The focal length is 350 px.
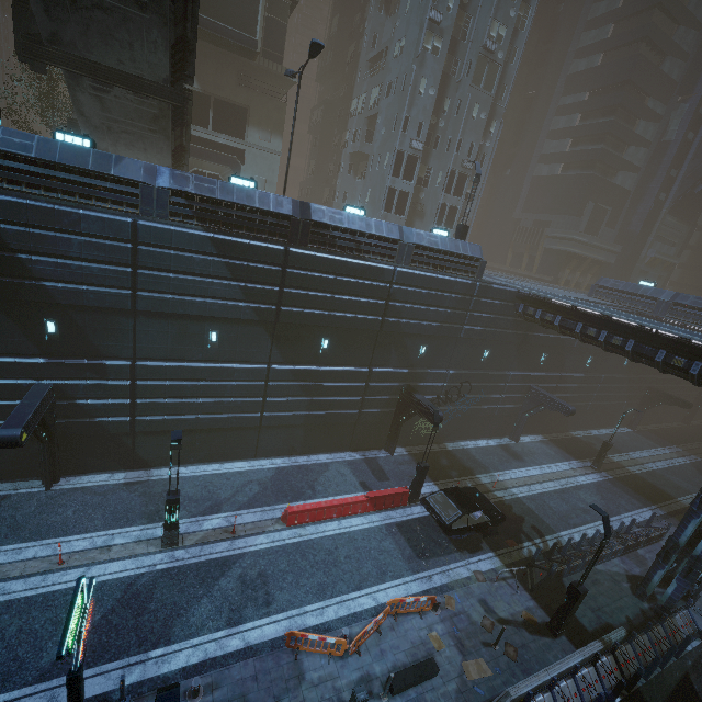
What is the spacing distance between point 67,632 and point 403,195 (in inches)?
1348

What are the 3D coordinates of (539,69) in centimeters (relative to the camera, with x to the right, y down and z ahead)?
(2445, -3657, 4562)

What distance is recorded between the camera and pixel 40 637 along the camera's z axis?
10.6 m

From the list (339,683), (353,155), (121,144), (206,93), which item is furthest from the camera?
(353,155)

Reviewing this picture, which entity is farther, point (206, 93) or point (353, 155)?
point (353, 155)

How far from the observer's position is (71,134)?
13.4 meters

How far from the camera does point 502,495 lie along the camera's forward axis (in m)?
21.9

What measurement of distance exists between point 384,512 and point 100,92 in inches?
964

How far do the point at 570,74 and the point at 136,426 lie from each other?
6132 centimetres

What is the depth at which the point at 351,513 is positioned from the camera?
17656 millimetres

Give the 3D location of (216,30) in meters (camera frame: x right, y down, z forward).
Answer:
(-9.56, -22.82, 24.97)

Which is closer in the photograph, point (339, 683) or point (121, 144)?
point (339, 683)

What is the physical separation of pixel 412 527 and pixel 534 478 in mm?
11541

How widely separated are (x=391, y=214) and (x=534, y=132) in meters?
30.6

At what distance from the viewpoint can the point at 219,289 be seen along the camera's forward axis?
15711 millimetres

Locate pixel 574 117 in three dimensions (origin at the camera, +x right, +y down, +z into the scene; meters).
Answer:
(28.16, -29.41, 44.28)

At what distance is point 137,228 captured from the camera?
45.0 ft

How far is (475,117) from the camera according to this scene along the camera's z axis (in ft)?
106

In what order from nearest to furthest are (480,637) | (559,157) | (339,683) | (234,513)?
(339,683) → (480,637) → (234,513) → (559,157)

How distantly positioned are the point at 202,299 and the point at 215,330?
1613 millimetres

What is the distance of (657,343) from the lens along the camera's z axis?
16328mm

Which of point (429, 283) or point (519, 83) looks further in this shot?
point (519, 83)

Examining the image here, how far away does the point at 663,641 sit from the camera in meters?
14.3
